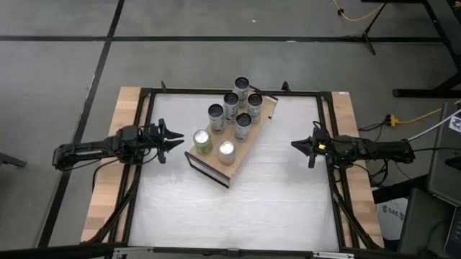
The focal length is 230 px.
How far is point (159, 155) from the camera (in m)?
0.845
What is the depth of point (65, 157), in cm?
86.1
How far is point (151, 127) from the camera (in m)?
0.845
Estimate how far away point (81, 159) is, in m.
0.917
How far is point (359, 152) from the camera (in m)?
0.836
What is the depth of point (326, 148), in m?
0.865
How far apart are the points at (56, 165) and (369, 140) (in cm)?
119.1
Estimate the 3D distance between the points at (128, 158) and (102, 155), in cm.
10.1
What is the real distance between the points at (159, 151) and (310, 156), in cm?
56.0
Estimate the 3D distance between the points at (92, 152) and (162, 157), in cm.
28.0
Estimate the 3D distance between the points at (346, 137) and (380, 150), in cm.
16.9
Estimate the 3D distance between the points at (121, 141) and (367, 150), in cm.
90.9
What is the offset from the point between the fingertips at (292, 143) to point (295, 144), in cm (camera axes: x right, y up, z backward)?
1.0, -0.2, 1.6
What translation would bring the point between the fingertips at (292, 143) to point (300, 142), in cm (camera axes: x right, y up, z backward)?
2.8, 0.7, 1.4
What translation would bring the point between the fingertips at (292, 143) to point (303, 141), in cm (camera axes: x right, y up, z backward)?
4.2, 1.0, 1.7
